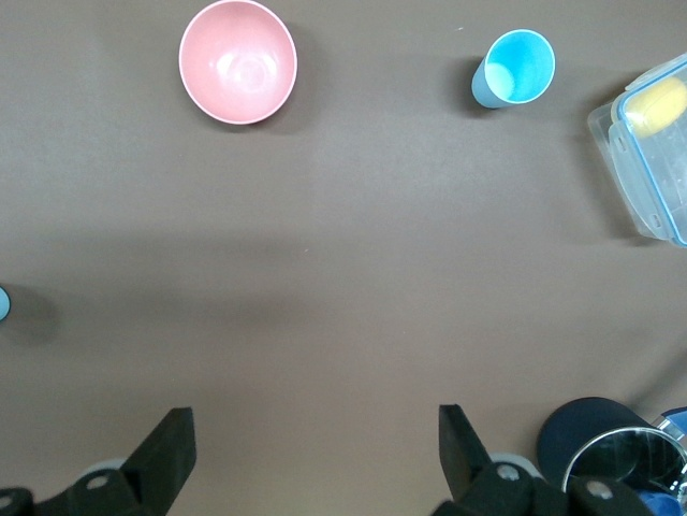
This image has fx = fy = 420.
Estimate depth: the spot at pixel (374, 452).
The estimated depth of the spot at pixel (374, 452) from the camera is 616 mm.
Depth order question: does the spot at pixel (367, 38) come after the spot at pixel (163, 393) going away from the camera?
Nope.
Estimate the distance from the camera to the spot at pixel (260, 120).
The range from the camera to the spot at pixel (260, 120) is 537 mm.
What's the depth to the spot at pixel (254, 180)?
From the lens, the spot at pixel (254, 180) is about 549 mm away.
How far from the camera would you say the spot at pixel (166, 433) is?
Seen from the camera, the spot at pixel (166, 433) lies at a depth of 128 mm.
Depth of the spot at pixel (203, 60) from the viewer?
Seen from the camera, the spot at pixel (203, 60) lies at a depth of 493 mm.
How far are the spot at pixel (374, 452) and the spot at pixel (260, 120) from each other?
A string stretched from the spot at pixel (374, 452) to the spot at pixel (260, 120) would measure 496 mm.
Tell me how far it is between the spot at pixel (163, 393) and the spot at pixel (203, 60).
The spot at pixel (203, 60) lies at a distance from the spot at pixel (163, 393) of about 455 mm.
